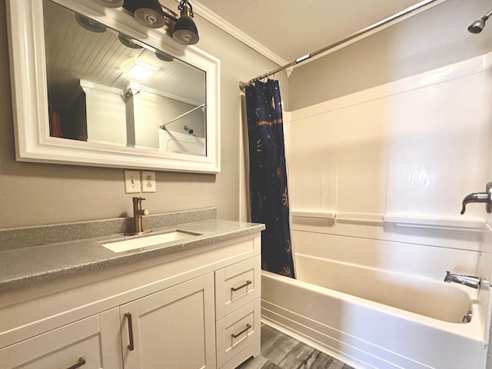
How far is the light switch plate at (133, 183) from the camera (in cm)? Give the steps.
Opposite edges: (132, 170), (132, 193)
Actual size ≈ 13.3 cm
Apparent size = 193 − 170 = 23 px
Focal length ≈ 210 px
Distance = focal length × actual size / apparent size = 210 × 13.3 / 23 = 121.4 cm
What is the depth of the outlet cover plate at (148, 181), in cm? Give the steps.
Opposite edges: (148, 171), (148, 192)
Actual size ≈ 13.0 cm
Apparent size = 192 − 171 = 21 px
Distance = focal length × actual size / apparent size = 210 × 13.0 / 21 = 130.0 cm
